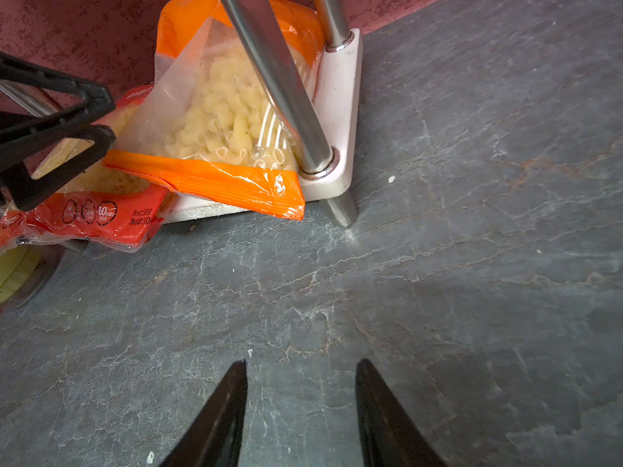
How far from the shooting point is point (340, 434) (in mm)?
159

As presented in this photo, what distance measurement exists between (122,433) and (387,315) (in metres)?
0.238

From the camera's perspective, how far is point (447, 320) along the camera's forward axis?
0.167 meters

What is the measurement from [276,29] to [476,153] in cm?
18.0

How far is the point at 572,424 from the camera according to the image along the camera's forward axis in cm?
12.8

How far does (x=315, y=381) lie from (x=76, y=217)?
0.830 ft

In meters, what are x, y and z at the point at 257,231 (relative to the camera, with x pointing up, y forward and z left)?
(0.002, 0.274, 0.058)

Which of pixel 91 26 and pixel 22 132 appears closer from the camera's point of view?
pixel 22 132

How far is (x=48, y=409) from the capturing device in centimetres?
26.5

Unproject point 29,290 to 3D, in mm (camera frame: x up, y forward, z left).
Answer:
(-85, 396, 452)

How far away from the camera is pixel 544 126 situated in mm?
206

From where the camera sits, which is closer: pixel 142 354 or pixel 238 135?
pixel 238 135

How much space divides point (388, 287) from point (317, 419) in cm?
9.3

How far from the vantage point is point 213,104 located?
189 mm

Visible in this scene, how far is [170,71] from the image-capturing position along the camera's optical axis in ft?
0.686

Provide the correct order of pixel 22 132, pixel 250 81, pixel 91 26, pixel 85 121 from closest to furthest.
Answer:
1. pixel 22 132
2. pixel 85 121
3. pixel 250 81
4. pixel 91 26

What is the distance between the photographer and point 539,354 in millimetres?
145
